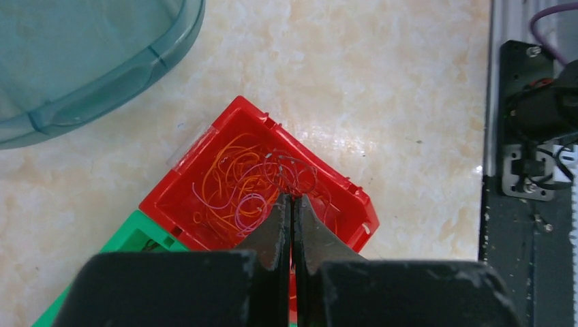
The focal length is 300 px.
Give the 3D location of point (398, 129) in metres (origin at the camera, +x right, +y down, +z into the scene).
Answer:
(0.122, -0.040, 0.344)

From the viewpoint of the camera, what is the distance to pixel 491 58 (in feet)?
1.226

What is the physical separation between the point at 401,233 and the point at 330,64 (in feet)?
0.686

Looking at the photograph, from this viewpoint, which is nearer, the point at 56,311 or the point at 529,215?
the point at 56,311

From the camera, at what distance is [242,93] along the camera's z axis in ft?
1.057

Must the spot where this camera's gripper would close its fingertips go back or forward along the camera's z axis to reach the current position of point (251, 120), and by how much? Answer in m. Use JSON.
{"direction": "forward", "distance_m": 0.095}

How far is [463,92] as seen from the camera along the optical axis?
36.3 cm

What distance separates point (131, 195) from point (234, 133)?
0.436 ft

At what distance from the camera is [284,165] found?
276mm

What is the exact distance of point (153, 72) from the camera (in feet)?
0.771

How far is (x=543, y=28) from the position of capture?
0.388 m

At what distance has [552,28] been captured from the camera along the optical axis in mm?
390

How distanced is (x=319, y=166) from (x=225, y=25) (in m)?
0.203

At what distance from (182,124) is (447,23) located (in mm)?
347

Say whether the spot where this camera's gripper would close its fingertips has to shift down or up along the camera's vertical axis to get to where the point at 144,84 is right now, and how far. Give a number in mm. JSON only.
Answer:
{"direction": "up", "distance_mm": 83}

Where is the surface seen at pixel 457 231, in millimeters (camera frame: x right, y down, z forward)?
(190, 79, 340)

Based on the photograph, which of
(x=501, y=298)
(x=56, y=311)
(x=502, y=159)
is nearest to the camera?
(x=501, y=298)

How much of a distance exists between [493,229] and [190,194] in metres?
0.340

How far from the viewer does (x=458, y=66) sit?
14.41 inches

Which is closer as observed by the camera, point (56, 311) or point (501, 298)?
point (501, 298)

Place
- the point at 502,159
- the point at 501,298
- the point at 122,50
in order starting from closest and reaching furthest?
1. the point at 501,298
2. the point at 122,50
3. the point at 502,159

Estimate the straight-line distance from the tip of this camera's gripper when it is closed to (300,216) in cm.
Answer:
3.9

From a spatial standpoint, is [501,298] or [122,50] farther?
[122,50]

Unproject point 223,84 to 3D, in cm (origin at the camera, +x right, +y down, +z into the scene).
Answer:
(-7.7, -8.6, 32.0)

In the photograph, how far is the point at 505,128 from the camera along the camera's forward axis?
1.161ft

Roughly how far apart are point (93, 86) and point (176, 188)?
0.099m

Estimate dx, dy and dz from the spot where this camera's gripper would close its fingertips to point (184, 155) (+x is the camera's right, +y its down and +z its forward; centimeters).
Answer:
(-8.5, -2.5, 8.0)
